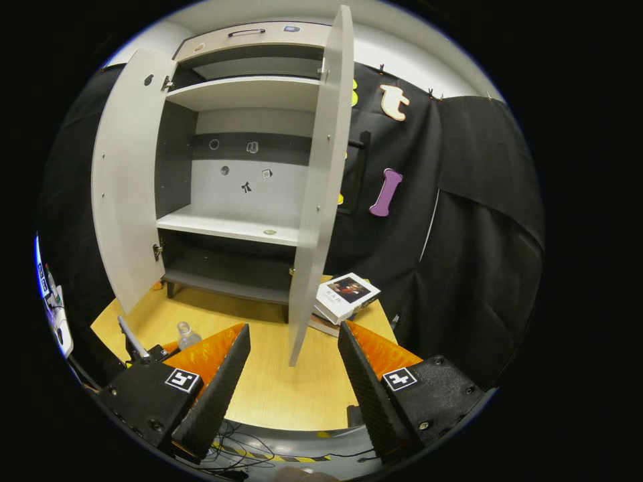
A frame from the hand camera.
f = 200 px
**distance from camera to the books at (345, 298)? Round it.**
64 cm.

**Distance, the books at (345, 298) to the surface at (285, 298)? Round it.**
22 cm.

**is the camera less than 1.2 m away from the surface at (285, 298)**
Yes.

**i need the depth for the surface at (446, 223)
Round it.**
96 cm.

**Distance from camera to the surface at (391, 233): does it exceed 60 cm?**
Yes.

